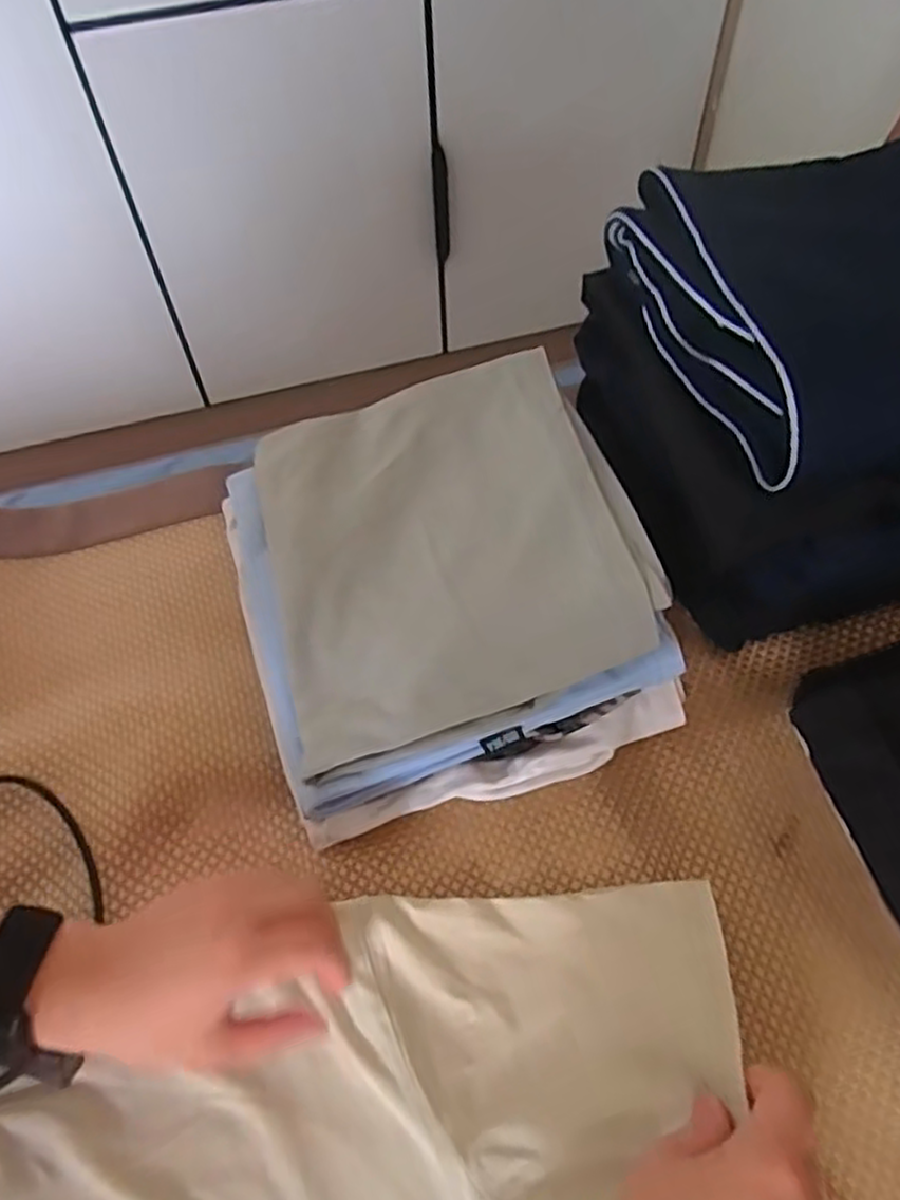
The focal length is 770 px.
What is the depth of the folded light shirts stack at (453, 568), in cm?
49.4
